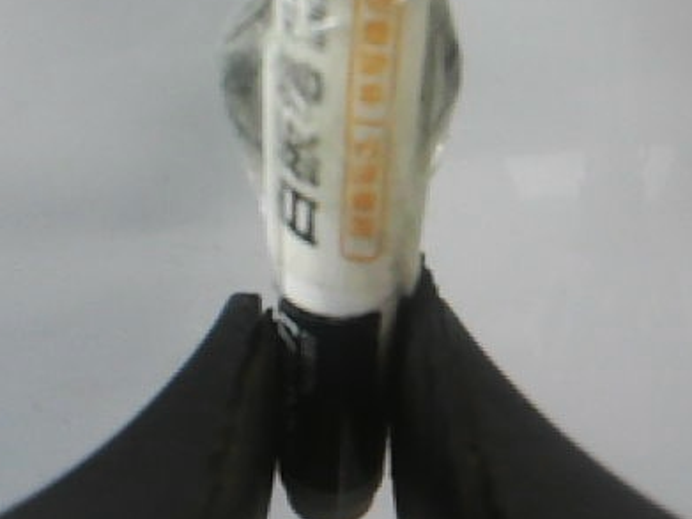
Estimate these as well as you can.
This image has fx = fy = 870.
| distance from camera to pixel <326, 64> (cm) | 8.4 |
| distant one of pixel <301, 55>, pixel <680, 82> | pixel <680, 82> |
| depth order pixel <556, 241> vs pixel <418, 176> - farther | pixel <556, 241> |
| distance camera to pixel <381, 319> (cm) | 10.6 |
